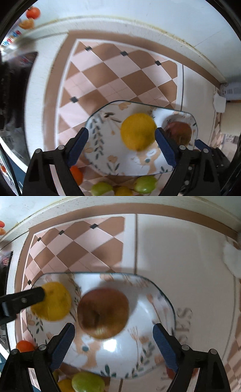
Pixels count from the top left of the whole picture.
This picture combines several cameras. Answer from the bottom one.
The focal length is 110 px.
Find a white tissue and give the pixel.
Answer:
(239,263)

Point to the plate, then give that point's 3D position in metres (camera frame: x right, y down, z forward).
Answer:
[164,298], at (0.058, 0.005, 0.138)

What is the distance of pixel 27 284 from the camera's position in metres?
0.21

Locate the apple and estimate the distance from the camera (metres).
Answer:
[103, 312], 0.113 metres

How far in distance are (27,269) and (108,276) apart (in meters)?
0.24

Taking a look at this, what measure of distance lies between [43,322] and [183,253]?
302mm

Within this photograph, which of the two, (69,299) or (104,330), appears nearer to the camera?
(104,330)

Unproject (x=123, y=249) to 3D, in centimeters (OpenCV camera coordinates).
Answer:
(0.6, -7.6, 18.0)

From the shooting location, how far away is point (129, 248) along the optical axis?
0.18m

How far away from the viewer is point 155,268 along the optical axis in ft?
0.56

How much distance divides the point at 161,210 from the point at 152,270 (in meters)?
0.14

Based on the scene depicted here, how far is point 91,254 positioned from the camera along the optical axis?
188 mm

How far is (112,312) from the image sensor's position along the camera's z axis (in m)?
0.12

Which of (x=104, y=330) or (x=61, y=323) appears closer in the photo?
(x=104, y=330)

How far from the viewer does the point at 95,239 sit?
188mm

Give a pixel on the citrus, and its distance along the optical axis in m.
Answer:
(55, 302), 0.130 m

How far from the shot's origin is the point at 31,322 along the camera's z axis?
0.580 feet

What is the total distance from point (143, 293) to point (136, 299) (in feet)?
0.05

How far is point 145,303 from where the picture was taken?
158 mm

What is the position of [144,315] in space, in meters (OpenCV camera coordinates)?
(0.035, 0.031, 0.160)

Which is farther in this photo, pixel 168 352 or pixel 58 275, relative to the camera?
pixel 58 275
